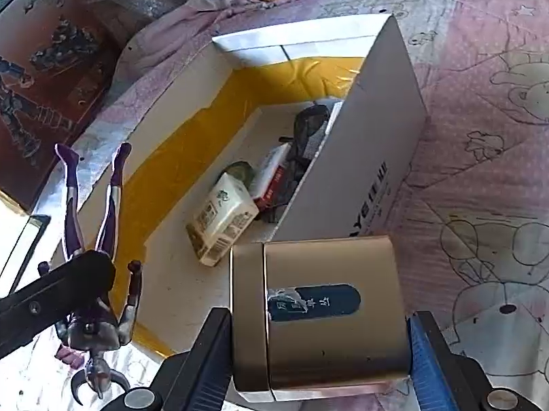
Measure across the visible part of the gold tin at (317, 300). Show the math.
True size ≈ 4.9 cm
Endpoints: (314, 240), (323, 396)
Size in pixels = √((323 - 314)² + (396 - 240)²) = 156 px
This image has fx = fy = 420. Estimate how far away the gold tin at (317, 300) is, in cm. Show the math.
Distance = focal length · true size / size in pixels = 420 · 4.9 / 156 = 13.2 cm
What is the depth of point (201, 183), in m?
0.453
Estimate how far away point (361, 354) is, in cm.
11.6
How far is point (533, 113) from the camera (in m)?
0.344
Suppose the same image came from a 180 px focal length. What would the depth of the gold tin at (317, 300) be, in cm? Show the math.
Distance = focal length · true size / size in pixels = 180 · 4.9 / 156 = 5.7 cm
